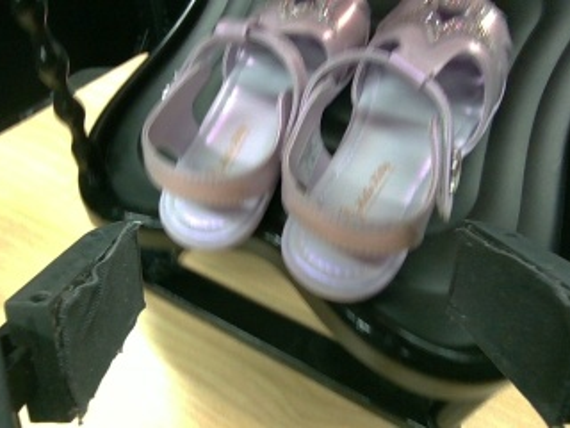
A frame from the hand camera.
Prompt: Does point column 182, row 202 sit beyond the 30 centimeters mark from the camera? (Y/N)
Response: N

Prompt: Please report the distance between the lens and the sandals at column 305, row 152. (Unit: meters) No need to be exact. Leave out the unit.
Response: 0.17

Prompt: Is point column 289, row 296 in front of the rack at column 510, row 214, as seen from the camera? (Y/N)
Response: N

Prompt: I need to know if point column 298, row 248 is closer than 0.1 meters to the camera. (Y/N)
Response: N

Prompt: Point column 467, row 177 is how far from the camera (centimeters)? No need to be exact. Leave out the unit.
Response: 20

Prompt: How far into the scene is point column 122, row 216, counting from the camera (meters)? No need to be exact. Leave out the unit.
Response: 0.21

